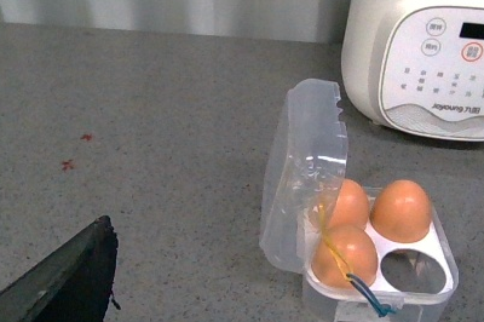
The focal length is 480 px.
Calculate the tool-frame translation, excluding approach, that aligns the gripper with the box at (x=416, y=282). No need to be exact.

Right by 0.09 m and down by 0.17 m

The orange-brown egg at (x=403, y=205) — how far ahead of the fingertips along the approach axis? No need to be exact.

0.18 m

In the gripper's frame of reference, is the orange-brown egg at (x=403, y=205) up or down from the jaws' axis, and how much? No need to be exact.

Down by 0.14 m

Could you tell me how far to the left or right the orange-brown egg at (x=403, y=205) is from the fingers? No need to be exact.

Right by 0.08 m

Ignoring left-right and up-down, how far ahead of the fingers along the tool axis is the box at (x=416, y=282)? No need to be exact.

0.14 m

